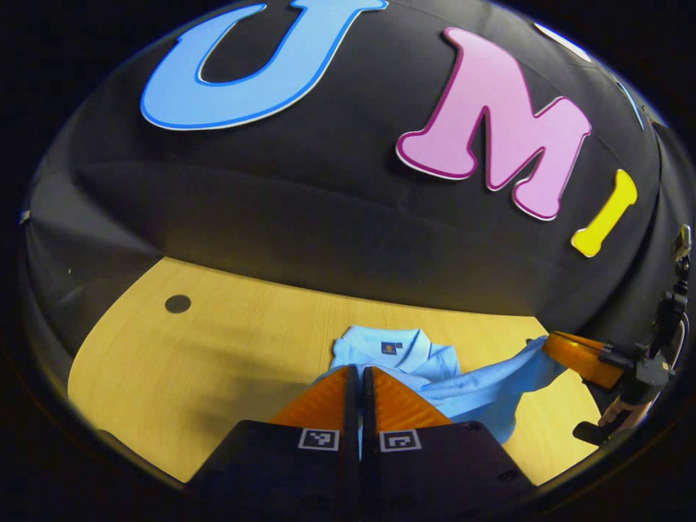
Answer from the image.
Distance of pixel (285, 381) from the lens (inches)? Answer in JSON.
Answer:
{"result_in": 10.8}
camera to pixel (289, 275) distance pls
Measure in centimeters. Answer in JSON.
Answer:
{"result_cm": 42.5}
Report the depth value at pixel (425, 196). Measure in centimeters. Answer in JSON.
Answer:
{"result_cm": 29.7}
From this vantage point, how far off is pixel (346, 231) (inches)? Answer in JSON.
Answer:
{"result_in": 13.6}
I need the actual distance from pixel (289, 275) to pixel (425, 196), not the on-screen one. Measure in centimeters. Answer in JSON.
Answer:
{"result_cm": 27.9}
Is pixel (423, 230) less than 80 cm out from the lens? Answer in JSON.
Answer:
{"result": true}
